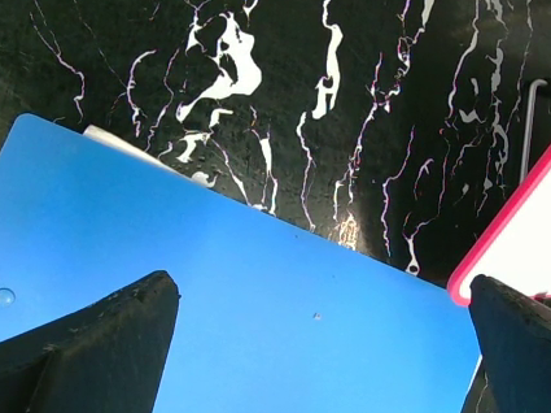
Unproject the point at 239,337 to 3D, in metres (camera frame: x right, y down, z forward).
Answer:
(-0.018, 0.068, 0.265)

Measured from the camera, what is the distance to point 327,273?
0.285m

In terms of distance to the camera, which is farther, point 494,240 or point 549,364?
point 494,240

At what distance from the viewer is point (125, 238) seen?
0.782 ft

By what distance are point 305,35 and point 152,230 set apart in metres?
0.128

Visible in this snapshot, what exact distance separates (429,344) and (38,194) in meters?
0.245

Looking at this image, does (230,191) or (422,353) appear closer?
(230,191)

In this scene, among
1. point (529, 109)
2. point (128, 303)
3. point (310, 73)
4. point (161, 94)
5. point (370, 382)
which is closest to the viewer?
point (128, 303)

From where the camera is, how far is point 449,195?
0.323m

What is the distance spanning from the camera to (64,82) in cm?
22.7

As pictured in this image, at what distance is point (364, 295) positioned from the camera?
298 millimetres

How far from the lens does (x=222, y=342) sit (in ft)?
0.858

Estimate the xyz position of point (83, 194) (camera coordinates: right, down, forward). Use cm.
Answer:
(-8.3, -0.5, 23.0)

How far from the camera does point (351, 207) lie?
0.293 m

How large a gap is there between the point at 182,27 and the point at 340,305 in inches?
6.67

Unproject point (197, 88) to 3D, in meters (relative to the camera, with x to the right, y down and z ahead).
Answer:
(-0.037, -0.056, 0.250)

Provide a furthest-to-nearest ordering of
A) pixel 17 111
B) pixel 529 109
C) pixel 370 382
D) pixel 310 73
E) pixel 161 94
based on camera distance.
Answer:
pixel 529 109 → pixel 370 382 → pixel 310 73 → pixel 161 94 → pixel 17 111

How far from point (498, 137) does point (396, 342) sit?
157mm

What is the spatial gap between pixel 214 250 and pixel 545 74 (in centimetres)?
27.1

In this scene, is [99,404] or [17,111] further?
[17,111]

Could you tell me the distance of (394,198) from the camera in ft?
1.002

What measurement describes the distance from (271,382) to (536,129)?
25.6 centimetres

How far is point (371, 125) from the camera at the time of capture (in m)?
0.292
